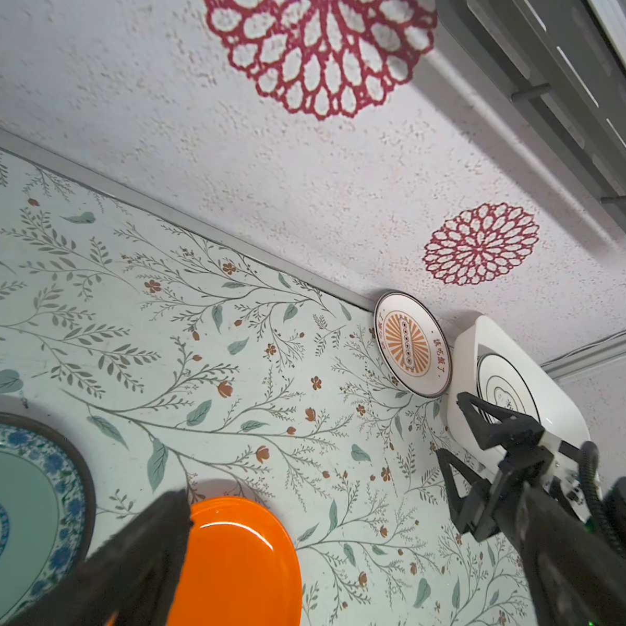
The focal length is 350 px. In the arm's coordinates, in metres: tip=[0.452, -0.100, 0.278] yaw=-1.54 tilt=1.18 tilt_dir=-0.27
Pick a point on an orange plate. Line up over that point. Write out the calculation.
Orange plate: at (241, 577)
Going straight down, the gripper lands at: (139, 557)
Offset right in the image ~ 0.084 m
Offset up in the image ~ -0.013 m
Image right, in the arm's axes = (cos(yaw), sin(yaw)) = (cos(-1.54), sin(-1.54)) = (0.031, -1.000)
Image up, in the arm's axes = (-sin(yaw), cos(yaw)) = (1.000, 0.031)
Move = offset right * image right + offset up * image up = 0.084 * (0.031, -1.000) + (-0.013) * (1.000, 0.031) = (-0.010, -0.084) m
Goal = tip + move = (0.452, -0.100) + (-0.010, -0.084) = (0.442, -0.184) m
Distance to move = sqrt((-0.010)**2 + (-0.084)**2) = 0.085 m
Lined up before the move (within 0.02 m)? 0.085 >= 0.02, so no
